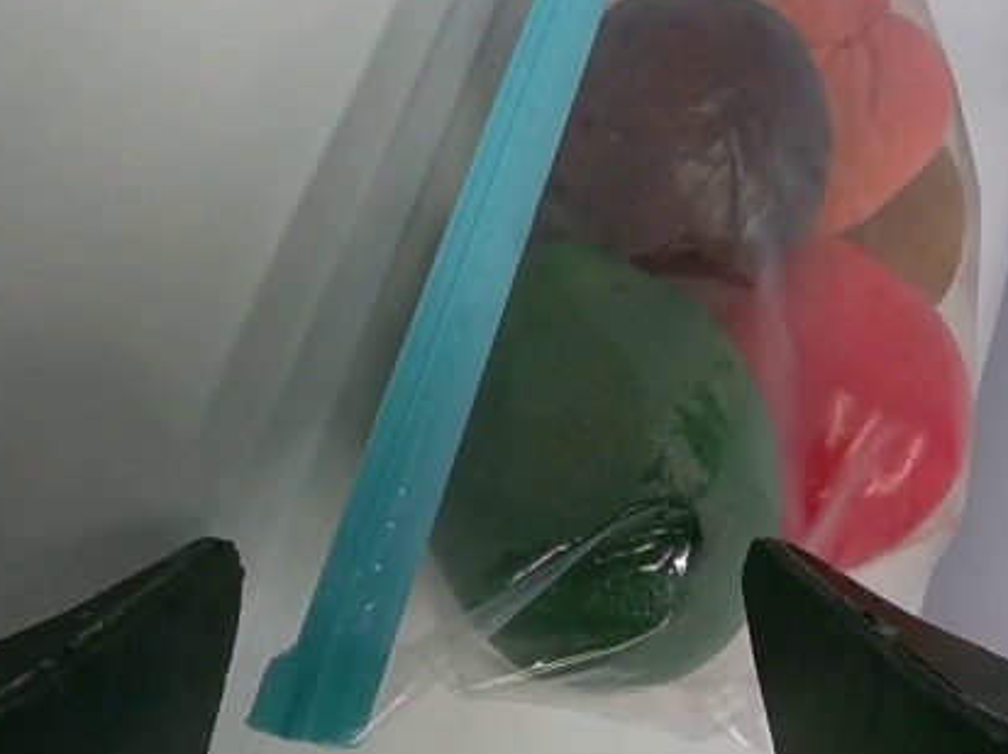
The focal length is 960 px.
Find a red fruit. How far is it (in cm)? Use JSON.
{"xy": [857, 364], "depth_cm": 19.7}
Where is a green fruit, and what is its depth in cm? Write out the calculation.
Location: (618, 438)
Endpoints: (559, 672), (682, 293)
Span in pixels = sqrt((682 - 559)^2 + (672 - 293)^2) = 398 px
True span: about 6.7 cm
Distance from the camera = focal length * true span / span in pixels = 960 * 6.7 / 398 = 16.2 cm
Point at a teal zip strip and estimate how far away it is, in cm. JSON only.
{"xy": [320, 689], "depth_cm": 13.1}
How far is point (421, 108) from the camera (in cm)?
17.5
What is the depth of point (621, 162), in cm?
16.8
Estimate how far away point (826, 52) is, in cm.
20.2
